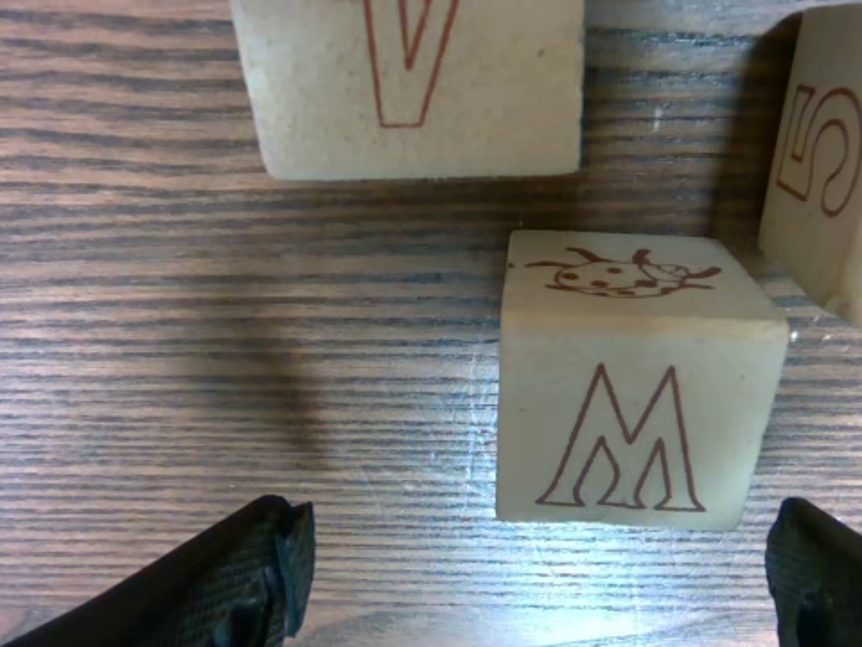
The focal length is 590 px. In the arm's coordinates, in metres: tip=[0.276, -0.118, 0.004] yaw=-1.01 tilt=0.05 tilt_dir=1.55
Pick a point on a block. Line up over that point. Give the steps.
Block: pixel (647, 331)
Going straight down, the gripper lands at: (517, 474)
Offset right in the image ~ 0.015 m
Offset up in the image ~ 0.045 m
Image right, in the arm's axes = (cos(yaw), sin(yaw)) = (cos(-1.01), sin(-1.01)) = (0.532, -0.847)
Image up, in the arm's axes = (-sin(yaw), cos(yaw)) = (0.847, 0.532)
Move = offset right * image right + offset up * image up = 0.015 * (0.532, -0.847) + 0.045 * (0.847, 0.532) = (0.046, 0.011) m
Goal = tip + move = (0.276, -0.118) + (0.046, 0.011) = (0.322, -0.107) m
Distance to move = sqrt(0.046**2 + 0.011**2) = 0.047 m
Lined up already (within 0.02 m)? 0.047 >= 0.02, so no
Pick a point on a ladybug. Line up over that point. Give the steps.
Ladybug: pixel (638, 279)
Going straight down, the gripper lands at: (517, 474)
Offset right in the image ~ 0.015 m
Offset up in the image ~ 0.046 m
Image right, in the arm's axes = (cos(yaw), sin(yaw)) = (cos(-1.01), sin(-1.01)) = (0.532, -0.847)
Image up, in the arm's axes = (-sin(yaw), cos(yaw)) = (0.847, 0.532)
Move = offset right * image right + offset up * image up = 0.015 * (0.532, -0.847) + 0.046 * (0.847, 0.532) = (0.047, 0.012) m
Goal = tip + move = (0.276, -0.118) + (0.047, 0.012) = (0.323, -0.106) m
Distance to move = sqrt(0.047**2 + 0.012**2) = 0.049 m
Lined up already (within 0.02 m)? 0.049 >= 0.02, so no
